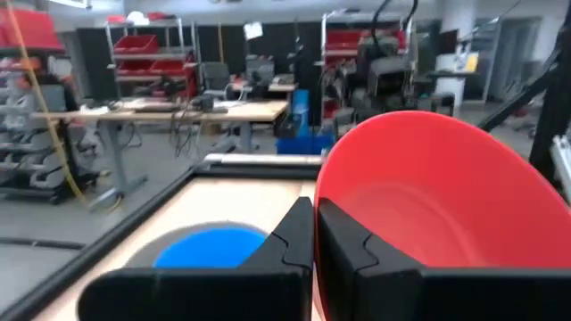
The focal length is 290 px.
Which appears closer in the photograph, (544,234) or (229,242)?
(544,234)

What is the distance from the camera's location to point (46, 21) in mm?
2357

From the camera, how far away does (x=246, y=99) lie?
253.3 centimetres

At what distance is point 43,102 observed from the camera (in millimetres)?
2076

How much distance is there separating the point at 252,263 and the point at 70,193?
10.341 feet

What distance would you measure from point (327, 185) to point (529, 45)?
5.688 m

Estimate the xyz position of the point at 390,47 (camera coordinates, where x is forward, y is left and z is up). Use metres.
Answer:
(0.450, -0.160, 0.181)

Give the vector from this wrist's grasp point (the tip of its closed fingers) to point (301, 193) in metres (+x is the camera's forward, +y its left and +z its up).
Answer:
(0.466, -0.016, -0.041)

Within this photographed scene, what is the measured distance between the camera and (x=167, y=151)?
3.795 metres

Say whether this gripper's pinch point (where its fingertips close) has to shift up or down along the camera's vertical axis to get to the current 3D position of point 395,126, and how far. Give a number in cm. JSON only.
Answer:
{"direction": "up", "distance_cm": 3.7}

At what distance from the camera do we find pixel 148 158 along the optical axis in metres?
3.526

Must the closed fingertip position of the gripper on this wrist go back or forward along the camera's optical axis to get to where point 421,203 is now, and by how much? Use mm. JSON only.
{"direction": "forward", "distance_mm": 42}

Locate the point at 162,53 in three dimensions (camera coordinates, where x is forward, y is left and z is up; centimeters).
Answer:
(345.6, 150.7, 132.5)

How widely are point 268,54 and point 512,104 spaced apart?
12.002 feet

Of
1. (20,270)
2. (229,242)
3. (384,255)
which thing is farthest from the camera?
(20,270)

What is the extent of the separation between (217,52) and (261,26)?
0.688m

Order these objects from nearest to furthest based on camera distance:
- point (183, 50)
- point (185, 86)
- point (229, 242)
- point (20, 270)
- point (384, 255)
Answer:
point (384, 255), point (229, 242), point (20, 270), point (185, 86), point (183, 50)

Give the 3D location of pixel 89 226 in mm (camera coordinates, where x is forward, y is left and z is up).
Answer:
(2081, 1443, -465)

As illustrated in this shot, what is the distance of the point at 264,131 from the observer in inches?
137.07

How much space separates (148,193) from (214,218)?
2427 millimetres

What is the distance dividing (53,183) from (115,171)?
473mm

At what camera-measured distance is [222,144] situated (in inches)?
135.42

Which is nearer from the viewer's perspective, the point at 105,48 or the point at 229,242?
the point at 229,242

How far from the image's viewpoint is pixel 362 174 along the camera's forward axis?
0.142 m

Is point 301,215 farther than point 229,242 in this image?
No

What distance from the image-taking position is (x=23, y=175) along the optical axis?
2491 mm

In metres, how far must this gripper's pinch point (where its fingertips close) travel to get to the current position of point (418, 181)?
0.073
